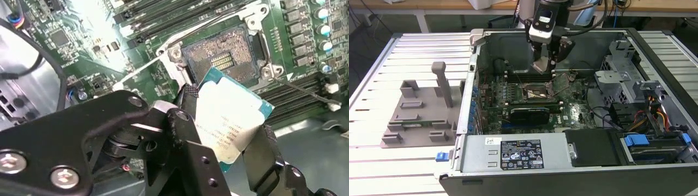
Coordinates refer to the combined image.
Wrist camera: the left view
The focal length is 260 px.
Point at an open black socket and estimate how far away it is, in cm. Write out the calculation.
Location: (221, 59)
Endpoints: (191, 73), (264, 49)
Span in the image = √((264 - 191)² + (73 - 49)²) = 77 px
True span ≈ 6.9 cm
Depth = focal length · true span / span in the image = 260 · 6.9 / 77 = 23.3 cm
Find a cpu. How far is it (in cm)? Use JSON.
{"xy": [226, 118], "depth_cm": 15.3}
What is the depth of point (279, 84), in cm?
25.3
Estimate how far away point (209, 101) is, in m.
0.149
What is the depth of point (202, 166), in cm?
8.7
